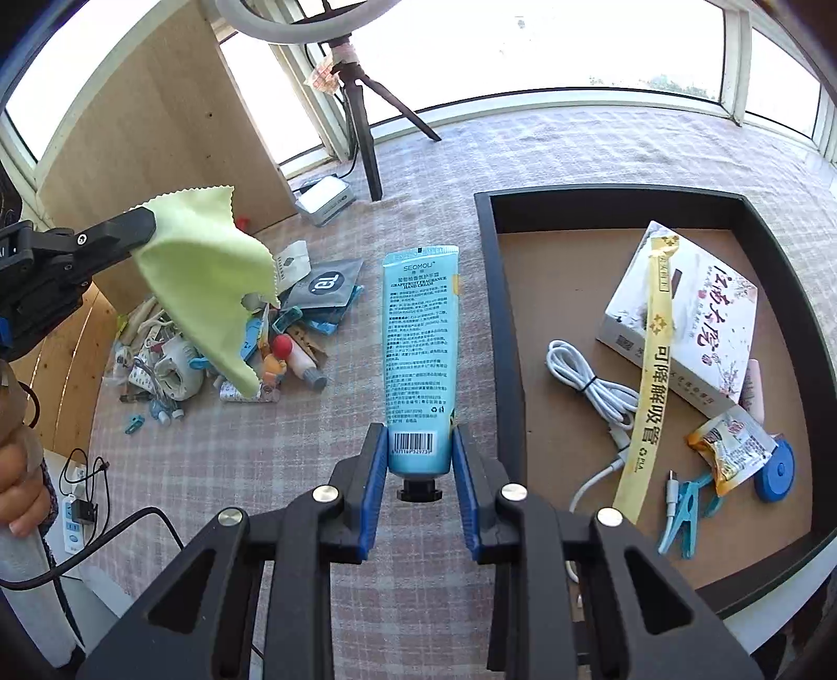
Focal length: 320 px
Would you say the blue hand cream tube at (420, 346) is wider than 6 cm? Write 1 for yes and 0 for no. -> 0
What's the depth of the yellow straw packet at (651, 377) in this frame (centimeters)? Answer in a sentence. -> The range from the camera to the yellow straw packet at (651, 377) is 15.8 cm.
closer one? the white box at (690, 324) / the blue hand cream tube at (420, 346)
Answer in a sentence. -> The white box at (690, 324) and the blue hand cream tube at (420, 346) differ in depth, and the closer of them is the blue hand cream tube.
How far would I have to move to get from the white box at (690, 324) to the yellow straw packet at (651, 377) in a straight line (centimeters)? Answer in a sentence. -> The vector from the white box at (690, 324) to the yellow straw packet at (651, 377) has a length of 5.8 cm.
